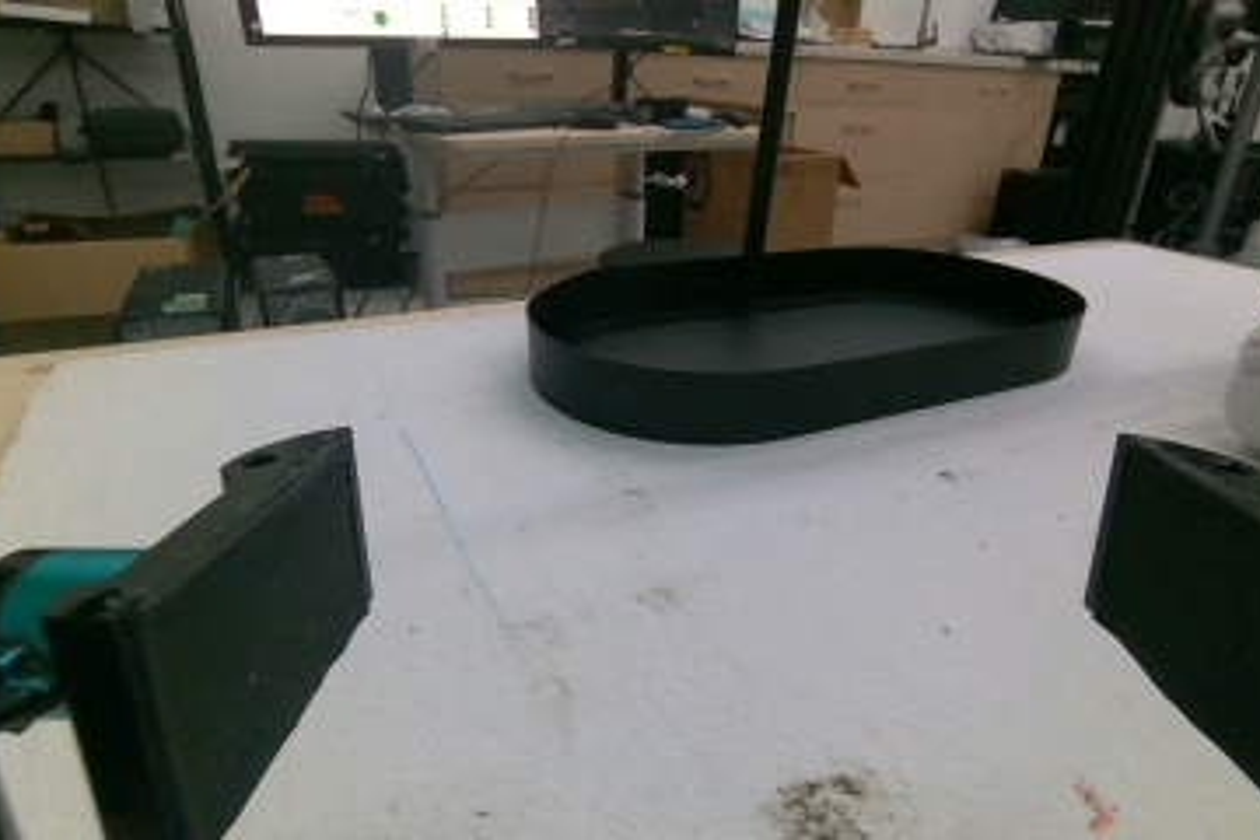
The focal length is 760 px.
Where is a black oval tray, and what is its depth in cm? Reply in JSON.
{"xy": [747, 372], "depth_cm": 28.0}
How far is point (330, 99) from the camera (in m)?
2.72
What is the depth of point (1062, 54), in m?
3.12
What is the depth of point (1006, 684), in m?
0.18
